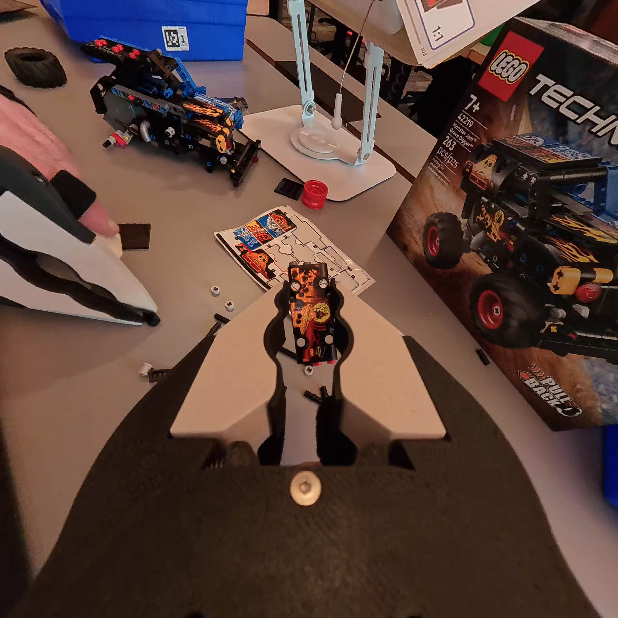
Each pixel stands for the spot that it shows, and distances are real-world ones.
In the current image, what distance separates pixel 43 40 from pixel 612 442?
0.898m

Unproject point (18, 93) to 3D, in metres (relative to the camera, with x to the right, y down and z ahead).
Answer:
(-0.373, -0.276, 0.333)

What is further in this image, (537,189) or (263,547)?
(537,189)

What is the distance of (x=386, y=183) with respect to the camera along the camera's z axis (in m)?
0.393

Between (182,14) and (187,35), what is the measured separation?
26mm

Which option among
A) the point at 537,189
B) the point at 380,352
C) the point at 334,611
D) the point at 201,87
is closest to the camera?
the point at 334,611

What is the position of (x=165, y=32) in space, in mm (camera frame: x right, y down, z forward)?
(-236, -455, 426)

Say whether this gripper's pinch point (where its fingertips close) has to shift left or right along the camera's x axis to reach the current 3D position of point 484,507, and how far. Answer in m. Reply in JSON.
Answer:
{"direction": "right", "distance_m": 0.033}

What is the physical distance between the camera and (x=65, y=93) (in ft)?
1.153

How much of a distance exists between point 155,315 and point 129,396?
6.4cm

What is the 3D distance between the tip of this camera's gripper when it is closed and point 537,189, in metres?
0.183

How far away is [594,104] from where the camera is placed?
154 mm

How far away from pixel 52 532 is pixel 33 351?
11.7cm

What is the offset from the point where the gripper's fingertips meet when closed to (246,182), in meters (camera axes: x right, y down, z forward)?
(-0.080, -0.147, 0.178)

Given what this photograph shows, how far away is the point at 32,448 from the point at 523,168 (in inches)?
14.93

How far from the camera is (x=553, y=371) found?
0.705 feet

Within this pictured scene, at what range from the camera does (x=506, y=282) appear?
0.739 ft

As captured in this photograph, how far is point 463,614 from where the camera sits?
0.037 metres

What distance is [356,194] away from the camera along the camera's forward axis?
1.190 ft

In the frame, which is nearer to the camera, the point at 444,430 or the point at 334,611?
the point at 334,611

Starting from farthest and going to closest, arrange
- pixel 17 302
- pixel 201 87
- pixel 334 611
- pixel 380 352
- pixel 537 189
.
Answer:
pixel 201 87 > pixel 537 189 > pixel 17 302 > pixel 380 352 > pixel 334 611

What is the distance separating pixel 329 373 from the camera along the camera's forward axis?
22.1 cm

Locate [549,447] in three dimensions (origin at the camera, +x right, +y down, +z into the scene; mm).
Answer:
(207, 119, 223)

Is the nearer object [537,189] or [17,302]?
[17,302]

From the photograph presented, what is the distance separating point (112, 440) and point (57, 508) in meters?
0.154

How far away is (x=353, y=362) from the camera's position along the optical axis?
83 mm

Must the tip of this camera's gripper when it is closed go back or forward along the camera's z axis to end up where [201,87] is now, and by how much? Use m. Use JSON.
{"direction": "forward", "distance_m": 0.146}
